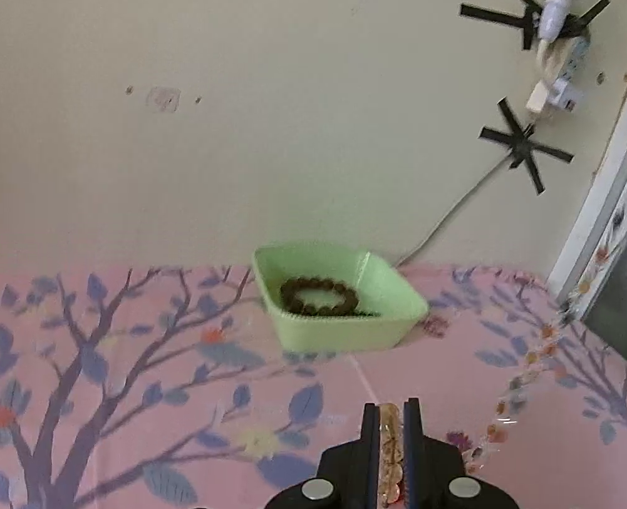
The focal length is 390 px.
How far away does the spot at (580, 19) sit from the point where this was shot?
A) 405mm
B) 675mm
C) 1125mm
A
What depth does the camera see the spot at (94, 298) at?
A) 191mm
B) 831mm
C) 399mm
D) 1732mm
C
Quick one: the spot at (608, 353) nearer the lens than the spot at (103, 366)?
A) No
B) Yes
A
